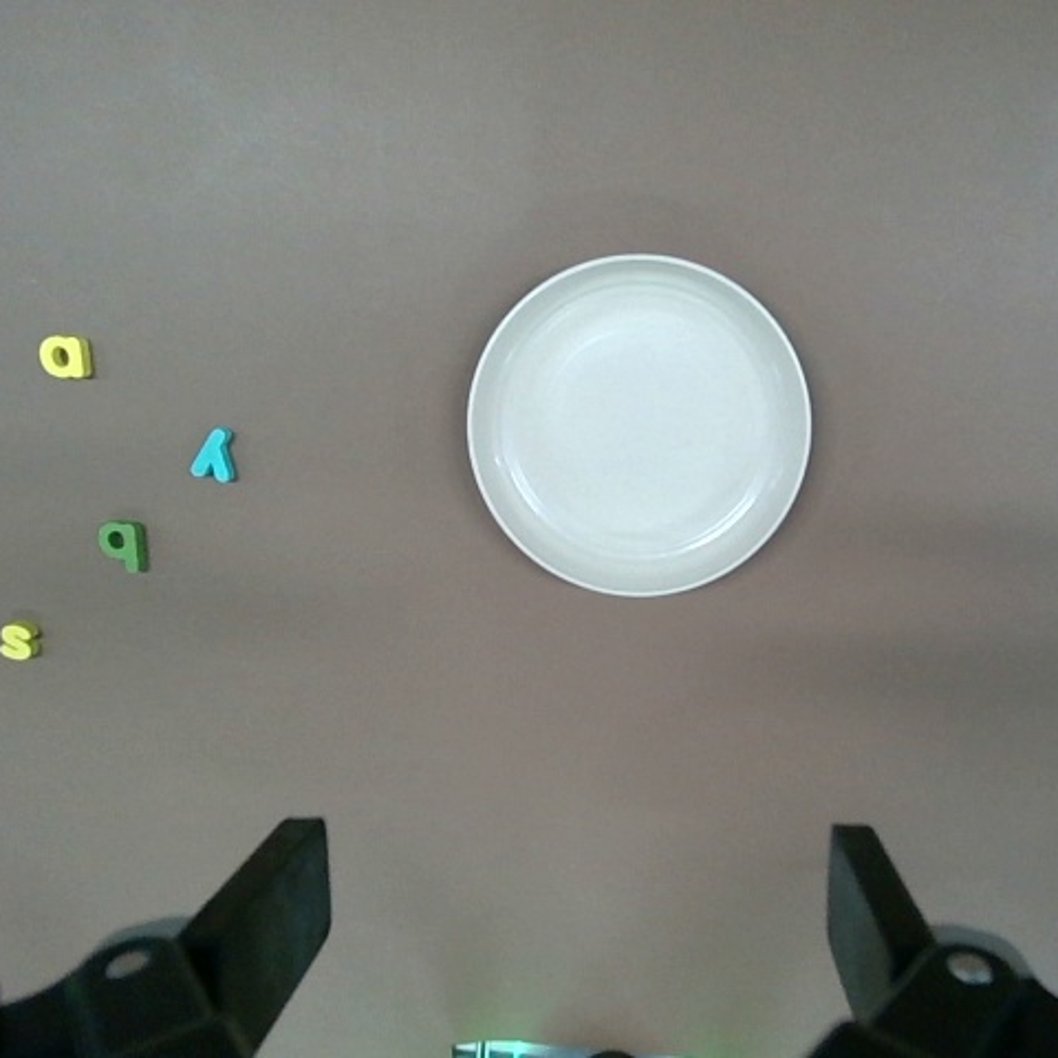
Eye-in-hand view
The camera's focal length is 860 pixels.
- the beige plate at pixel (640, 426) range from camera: 511 mm
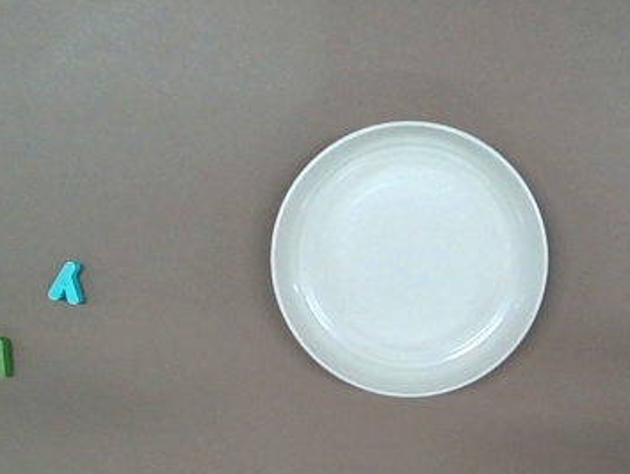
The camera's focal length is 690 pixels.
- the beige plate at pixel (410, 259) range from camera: 512 mm
